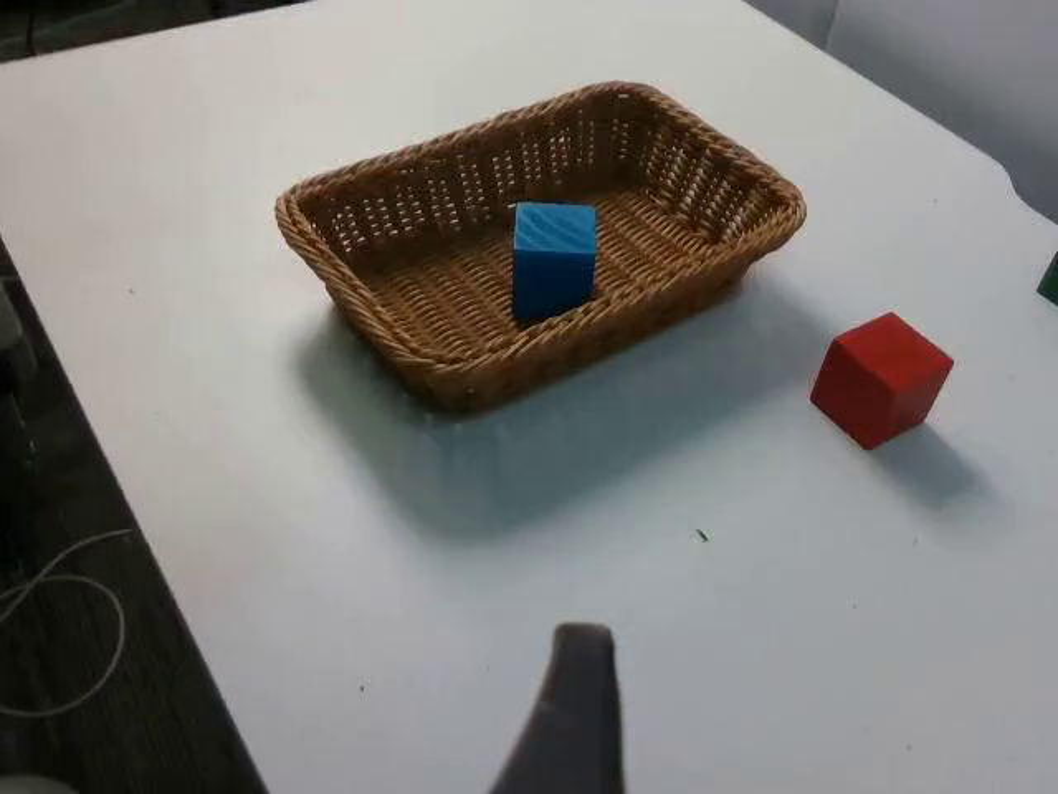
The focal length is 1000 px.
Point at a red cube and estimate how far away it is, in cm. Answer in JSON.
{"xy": [883, 373], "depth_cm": 56.3}
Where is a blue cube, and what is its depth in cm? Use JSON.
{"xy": [552, 232], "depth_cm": 60.7}
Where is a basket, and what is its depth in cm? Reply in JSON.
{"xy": [402, 230], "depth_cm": 67.0}
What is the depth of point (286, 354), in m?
0.610
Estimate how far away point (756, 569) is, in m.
0.523
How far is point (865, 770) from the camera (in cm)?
45.0
